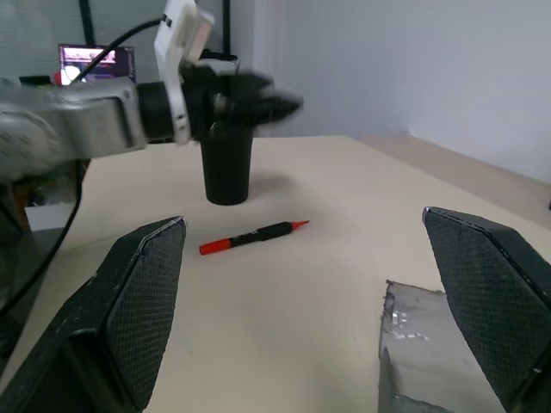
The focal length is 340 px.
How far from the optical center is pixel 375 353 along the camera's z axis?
0.806 feet

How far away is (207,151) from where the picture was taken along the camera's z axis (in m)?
0.43

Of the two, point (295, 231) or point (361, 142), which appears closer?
point (295, 231)

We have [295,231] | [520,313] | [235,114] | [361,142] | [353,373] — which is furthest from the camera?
[361,142]

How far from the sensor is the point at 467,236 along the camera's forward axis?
81mm

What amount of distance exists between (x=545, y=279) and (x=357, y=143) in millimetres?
776

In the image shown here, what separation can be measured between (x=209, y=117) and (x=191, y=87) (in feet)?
0.09

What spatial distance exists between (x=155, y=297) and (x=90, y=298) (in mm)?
17

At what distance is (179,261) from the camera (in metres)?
0.09

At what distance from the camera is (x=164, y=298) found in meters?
0.08

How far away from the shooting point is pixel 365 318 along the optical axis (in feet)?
0.91

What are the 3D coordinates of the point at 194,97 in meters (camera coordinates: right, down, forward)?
(-0.064, -0.092, 0.286)

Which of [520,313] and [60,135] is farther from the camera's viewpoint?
[60,135]

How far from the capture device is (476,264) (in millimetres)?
77

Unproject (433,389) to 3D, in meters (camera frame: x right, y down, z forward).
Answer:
(0.104, 0.117, 0.213)

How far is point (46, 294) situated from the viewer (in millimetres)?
281

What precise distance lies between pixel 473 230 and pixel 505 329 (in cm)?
2.2

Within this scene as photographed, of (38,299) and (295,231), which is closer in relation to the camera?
(38,299)

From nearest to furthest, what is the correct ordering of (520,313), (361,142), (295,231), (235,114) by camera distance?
(520,313)
(235,114)
(295,231)
(361,142)

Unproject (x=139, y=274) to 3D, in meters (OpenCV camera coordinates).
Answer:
(-0.026, 0.014, 0.069)

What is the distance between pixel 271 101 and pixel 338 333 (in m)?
0.20

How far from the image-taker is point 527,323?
62mm
